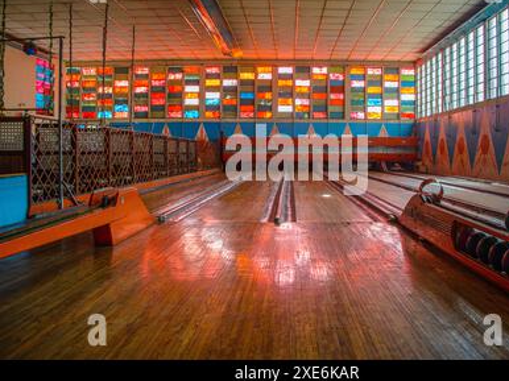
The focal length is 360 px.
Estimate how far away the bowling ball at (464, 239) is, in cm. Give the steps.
Edge pixels: (469, 226), (457, 250)
Actual span ≈ 26.3 cm
Apparent span = √((469 − 457)² + (250 − 226)²) = 27 px
Distance = focal length × actual span ÷ apparent span = 360 × 26.3 ÷ 27 = 350.7 cm
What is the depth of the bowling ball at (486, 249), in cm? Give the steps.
Edge pixels: (491, 236), (481, 261)
Actual span ≈ 24.2 cm
Apparent span = √((491 − 481)² + (261 − 236)²) = 27 px
Distance = focal length × actual span ÷ apparent span = 360 × 24.2 ÷ 27 = 322.7 cm
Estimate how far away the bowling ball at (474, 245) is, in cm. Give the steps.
Edge pixels: (479, 231), (469, 255)
Actual span ≈ 24.5 cm
Apparent span = √((479 − 469)² + (255 − 231)²) = 26 px
Distance = focal length × actual span ÷ apparent span = 360 × 24.5 ÷ 26 = 339.2 cm
